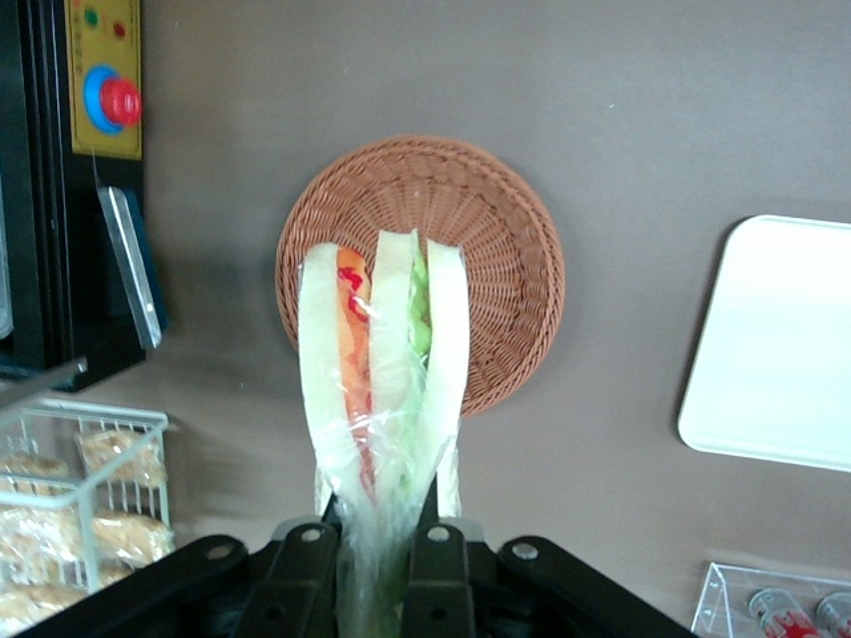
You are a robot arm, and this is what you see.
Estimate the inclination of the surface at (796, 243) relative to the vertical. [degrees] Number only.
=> 89
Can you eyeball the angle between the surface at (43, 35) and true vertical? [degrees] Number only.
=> 24
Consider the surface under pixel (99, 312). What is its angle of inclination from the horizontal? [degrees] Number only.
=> 87
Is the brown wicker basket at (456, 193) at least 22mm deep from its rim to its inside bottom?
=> yes
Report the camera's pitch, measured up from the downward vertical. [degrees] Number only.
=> 17
